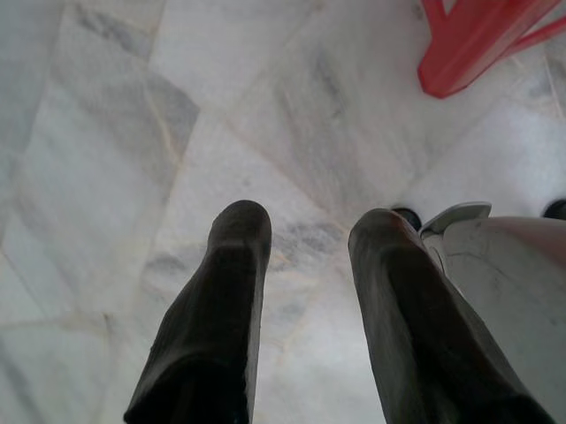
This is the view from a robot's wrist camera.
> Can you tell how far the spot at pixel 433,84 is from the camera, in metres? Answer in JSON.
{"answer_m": 0.532}
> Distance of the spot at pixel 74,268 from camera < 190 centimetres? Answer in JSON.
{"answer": true}
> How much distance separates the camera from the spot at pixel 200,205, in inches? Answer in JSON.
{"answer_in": 26.9}
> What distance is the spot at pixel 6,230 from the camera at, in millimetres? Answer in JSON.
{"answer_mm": 809}
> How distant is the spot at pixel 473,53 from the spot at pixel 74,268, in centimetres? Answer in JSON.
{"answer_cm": 82.8}
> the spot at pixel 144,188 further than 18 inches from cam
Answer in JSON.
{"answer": true}
